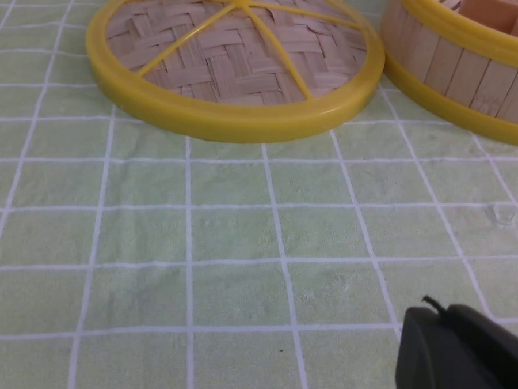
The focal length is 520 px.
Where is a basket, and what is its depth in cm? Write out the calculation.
Pixel: (512, 88)
Endpoints: (473, 131), (510, 36)
Apparent size = sqrt((510 - 473)^2 + (131 - 36)^2) = 102 px
Physical size ≈ 6.5 cm
Depth = focal length * physical size / apparent size = 520 * 6.5 / 102 = 33.1 cm
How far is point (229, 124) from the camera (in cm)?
31.7
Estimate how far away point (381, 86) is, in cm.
39.1
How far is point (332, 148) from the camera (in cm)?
33.1
